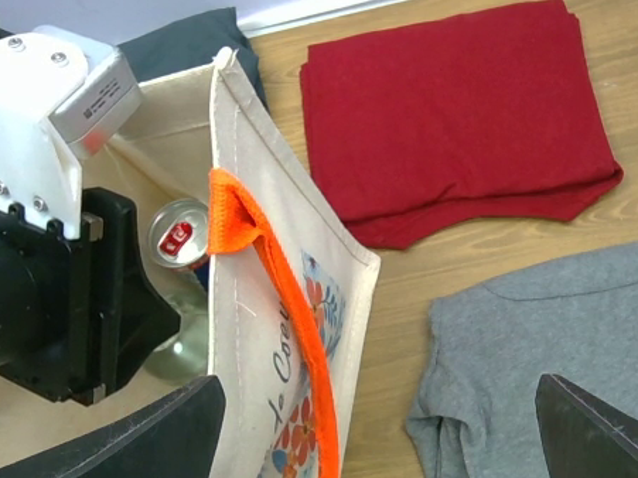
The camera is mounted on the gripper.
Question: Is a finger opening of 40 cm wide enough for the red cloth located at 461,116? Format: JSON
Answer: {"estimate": true}

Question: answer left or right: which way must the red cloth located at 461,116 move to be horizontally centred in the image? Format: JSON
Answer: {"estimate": "left"}

